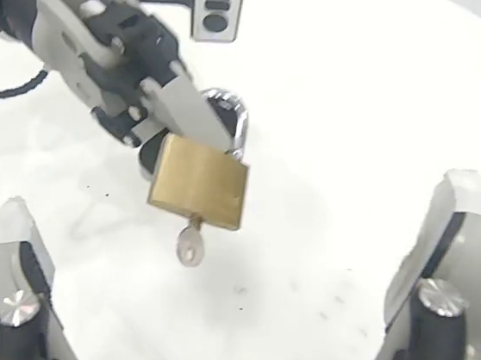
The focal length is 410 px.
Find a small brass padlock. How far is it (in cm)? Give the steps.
Pixel: (199, 182)
Opposite edges: (150, 191), (240, 217)
Apparent size = sqrt((240 - 150)**2 + (217 - 191)**2) = 94 px
Real size ~ 4.4 cm
Depth = focal length * real size / apparent size = 410 * 4.4 / 94 = 19.2 cm
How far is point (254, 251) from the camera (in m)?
0.340
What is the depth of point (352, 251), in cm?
32.9
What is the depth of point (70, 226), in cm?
38.3
